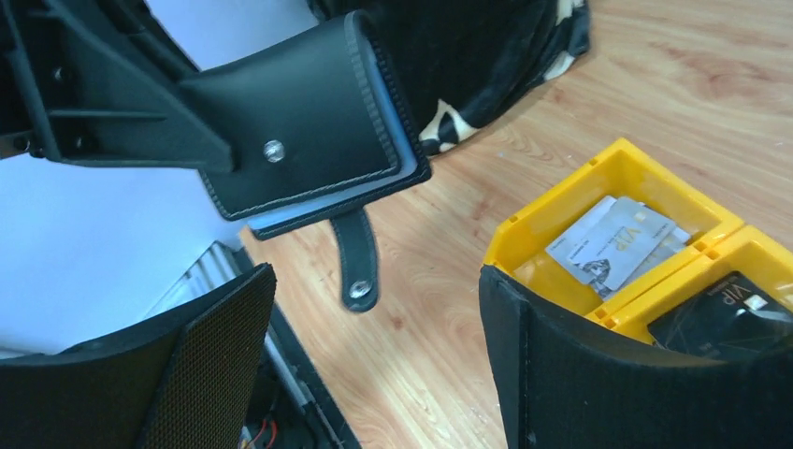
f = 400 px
- Suppose the picture is shown in a mirror. Does the black card seen at x=730, y=322 then appear on the right?
= no
- From which side should air be blown at the yellow tray seen at x=620, y=173 to move it toward the photo's middle, left or right?
= right
- A card covers exactly one half of the image, right or left. Which half must it be if the yellow tray seen at x=620, y=173 is hidden?
= right
